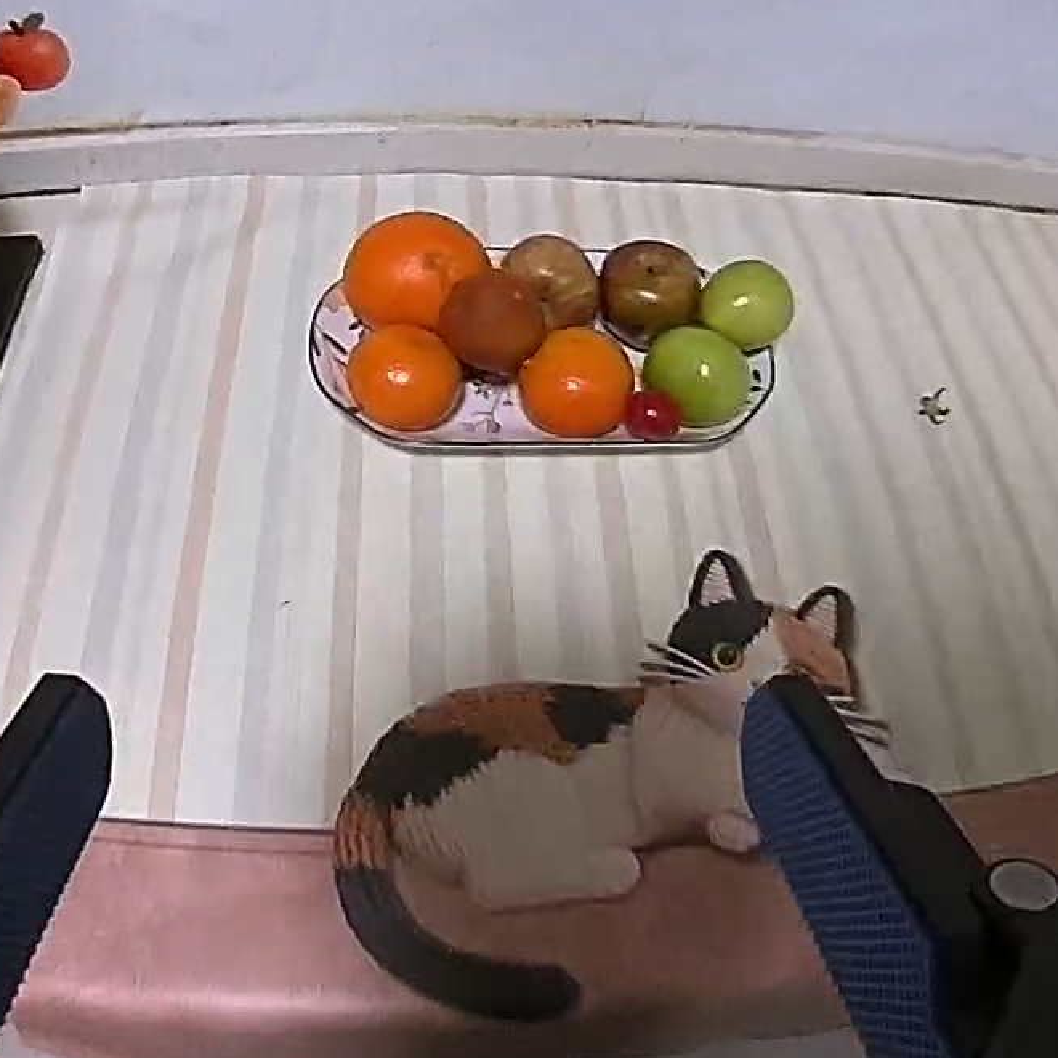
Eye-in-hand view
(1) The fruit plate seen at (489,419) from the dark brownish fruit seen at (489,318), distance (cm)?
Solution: 7.1 centimetres
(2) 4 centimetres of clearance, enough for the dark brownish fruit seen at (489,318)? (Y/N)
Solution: N
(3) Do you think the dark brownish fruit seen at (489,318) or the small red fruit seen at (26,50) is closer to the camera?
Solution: the dark brownish fruit
